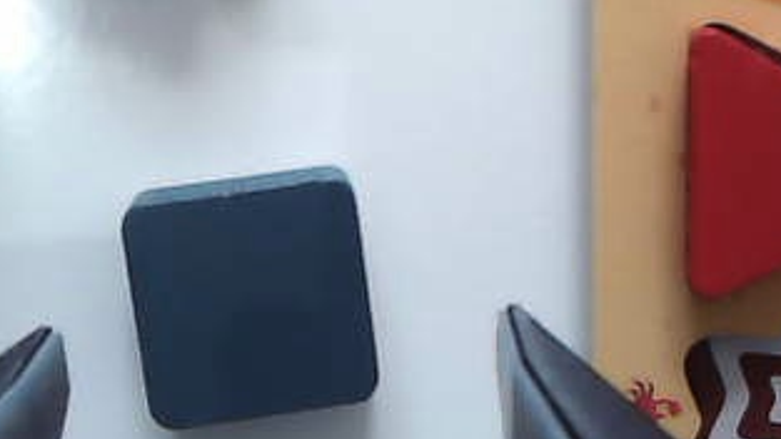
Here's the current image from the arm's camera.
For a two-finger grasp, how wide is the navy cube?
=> About 3.3 cm.
